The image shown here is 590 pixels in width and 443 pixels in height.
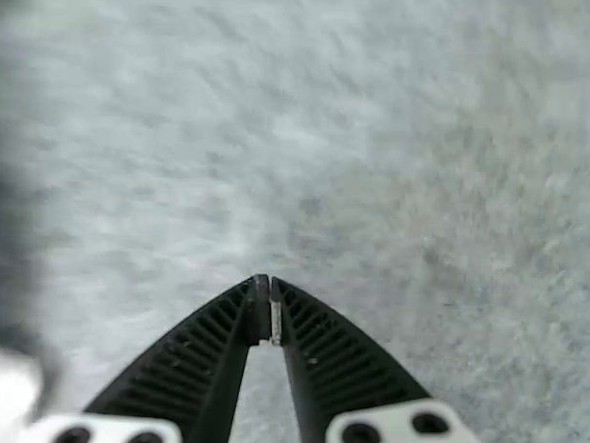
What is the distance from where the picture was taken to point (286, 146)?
0.420 feet

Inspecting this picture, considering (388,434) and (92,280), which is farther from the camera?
(92,280)

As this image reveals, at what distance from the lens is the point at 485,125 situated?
13.1 centimetres

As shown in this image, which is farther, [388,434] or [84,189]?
[84,189]

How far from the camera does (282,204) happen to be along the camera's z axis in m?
0.132

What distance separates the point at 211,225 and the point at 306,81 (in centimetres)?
5.0

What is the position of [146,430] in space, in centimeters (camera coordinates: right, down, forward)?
(-2.4, 3.4, 7.2)

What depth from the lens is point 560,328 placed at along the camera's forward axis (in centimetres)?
14.9

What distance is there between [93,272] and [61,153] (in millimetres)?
36

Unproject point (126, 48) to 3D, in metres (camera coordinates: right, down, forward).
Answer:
(-0.046, -0.047, 0.118)

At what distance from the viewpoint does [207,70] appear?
121mm

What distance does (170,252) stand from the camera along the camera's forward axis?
132 millimetres

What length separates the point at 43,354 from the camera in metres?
0.137

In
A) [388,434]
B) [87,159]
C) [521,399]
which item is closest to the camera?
[388,434]

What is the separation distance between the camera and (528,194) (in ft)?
0.451

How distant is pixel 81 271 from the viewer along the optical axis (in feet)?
0.432

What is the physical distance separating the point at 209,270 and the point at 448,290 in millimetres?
77

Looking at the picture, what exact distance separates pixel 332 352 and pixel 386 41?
85mm

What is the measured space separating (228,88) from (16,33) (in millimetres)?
58

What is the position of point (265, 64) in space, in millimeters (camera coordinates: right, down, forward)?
(-8, -44, 122)

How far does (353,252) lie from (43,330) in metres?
0.099

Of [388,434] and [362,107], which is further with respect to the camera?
[362,107]

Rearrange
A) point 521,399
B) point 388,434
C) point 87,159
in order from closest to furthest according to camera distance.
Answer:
point 388,434
point 87,159
point 521,399
